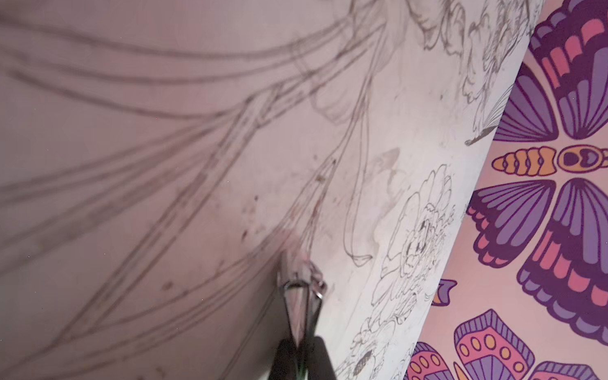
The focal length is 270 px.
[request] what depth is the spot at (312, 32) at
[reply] 0.065 m
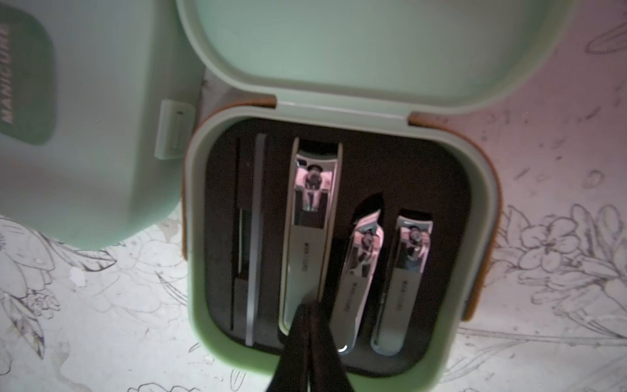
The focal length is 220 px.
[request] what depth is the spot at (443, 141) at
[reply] 0.069 m
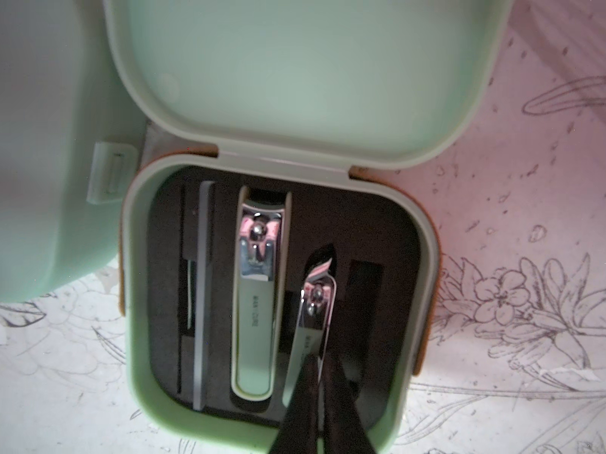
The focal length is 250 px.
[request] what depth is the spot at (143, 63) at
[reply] 0.084 m
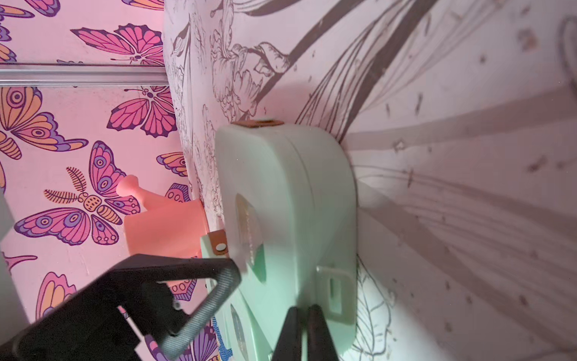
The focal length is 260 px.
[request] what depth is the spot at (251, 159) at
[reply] 0.112 m
